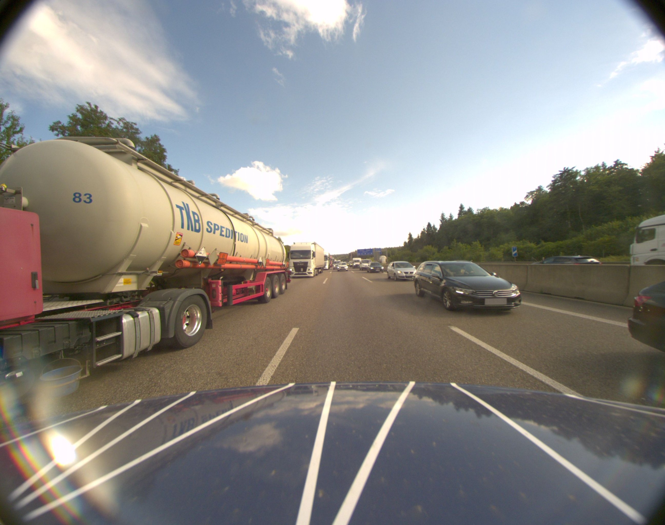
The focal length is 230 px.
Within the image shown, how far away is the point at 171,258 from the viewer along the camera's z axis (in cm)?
444

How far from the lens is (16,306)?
231 cm

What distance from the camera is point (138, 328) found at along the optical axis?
3369mm

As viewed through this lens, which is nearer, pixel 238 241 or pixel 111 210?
pixel 111 210

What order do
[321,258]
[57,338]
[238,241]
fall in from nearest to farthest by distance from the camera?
[57,338], [238,241], [321,258]

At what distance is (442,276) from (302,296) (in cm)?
682

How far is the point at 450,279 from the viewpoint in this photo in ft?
30.6

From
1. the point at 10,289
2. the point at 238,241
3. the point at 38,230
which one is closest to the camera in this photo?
the point at 10,289

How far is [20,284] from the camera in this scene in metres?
2.35

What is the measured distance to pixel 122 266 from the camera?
11.5 feet

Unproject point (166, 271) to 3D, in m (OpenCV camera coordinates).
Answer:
(-3.26, 0.13, 4.56)

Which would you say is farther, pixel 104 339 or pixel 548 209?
pixel 548 209

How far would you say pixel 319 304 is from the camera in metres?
9.19

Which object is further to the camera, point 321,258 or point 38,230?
point 321,258

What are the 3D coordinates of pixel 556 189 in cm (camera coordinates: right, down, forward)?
(6381, -2165, 6689)

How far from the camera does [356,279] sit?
2101cm

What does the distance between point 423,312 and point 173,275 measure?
6.63 meters

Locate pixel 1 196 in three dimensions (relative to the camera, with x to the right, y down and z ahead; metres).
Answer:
(-4.08, -0.84, 2.87)

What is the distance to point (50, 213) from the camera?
3.00 m

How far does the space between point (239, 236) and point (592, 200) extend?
10411 centimetres

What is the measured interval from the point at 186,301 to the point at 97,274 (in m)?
1.30

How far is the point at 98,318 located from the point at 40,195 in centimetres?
180

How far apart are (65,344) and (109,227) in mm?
1540
